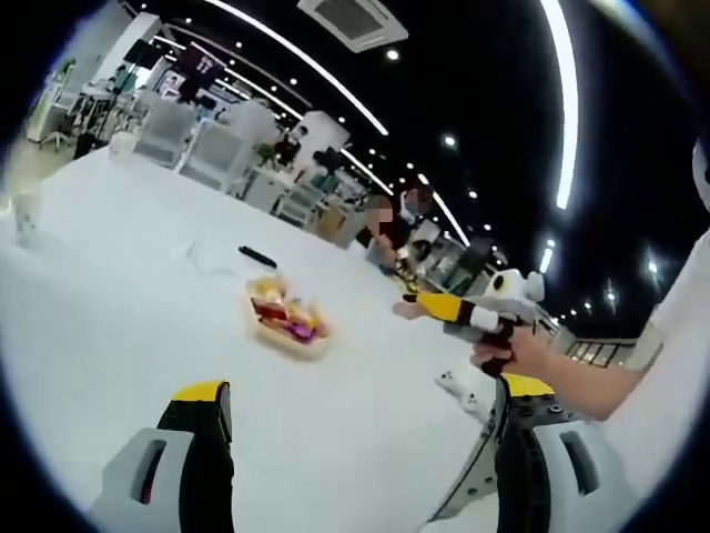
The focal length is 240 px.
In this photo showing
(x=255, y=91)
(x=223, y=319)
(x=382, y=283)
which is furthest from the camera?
(x=255, y=91)

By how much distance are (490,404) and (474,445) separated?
0.383 metres

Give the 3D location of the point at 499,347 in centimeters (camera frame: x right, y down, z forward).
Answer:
(17.7, 9.4, 24.7)

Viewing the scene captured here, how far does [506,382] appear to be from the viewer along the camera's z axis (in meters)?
0.090

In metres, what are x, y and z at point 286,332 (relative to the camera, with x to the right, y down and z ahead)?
(-0.129, 0.107, 0.396)

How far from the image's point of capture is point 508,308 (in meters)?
0.252

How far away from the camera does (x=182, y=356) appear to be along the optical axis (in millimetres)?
222

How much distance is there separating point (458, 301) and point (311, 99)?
581.7 centimetres

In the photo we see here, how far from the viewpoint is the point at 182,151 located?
4.191 feet

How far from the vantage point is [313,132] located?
478.4 centimetres

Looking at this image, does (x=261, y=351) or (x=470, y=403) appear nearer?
(x=261, y=351)

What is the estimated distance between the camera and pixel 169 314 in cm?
25.3

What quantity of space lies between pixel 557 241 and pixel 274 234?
14.894 ft

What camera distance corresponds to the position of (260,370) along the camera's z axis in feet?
0.990

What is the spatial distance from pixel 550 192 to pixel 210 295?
3974 mm

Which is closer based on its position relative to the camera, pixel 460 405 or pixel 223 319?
pixel 223 319

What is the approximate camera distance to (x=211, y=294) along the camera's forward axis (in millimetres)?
357

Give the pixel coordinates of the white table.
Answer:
[122, 322]
